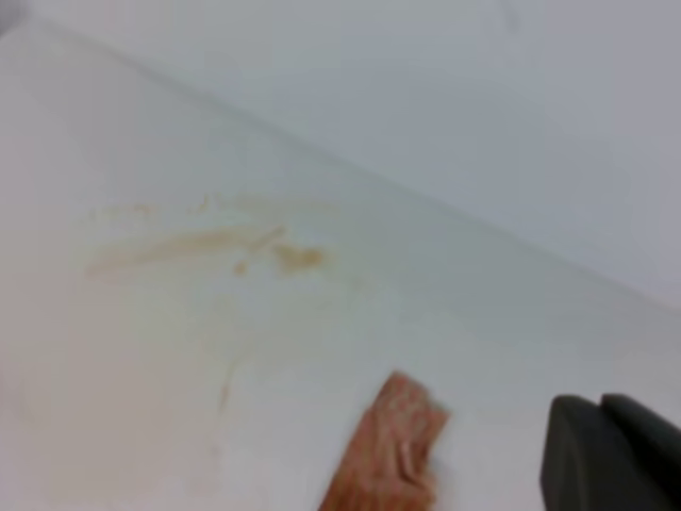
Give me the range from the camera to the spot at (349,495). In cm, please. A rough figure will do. The camera sees the spot at (349,495) at a depth of 45 cm.
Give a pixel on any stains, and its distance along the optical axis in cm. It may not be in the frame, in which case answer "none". (214,248), 57 cm
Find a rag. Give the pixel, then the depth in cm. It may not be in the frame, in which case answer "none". (388,452), 46 cm
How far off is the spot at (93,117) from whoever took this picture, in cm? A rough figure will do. The distance from the camera to the spot at (93,117) is 65 cm.
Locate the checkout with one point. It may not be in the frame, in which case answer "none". none
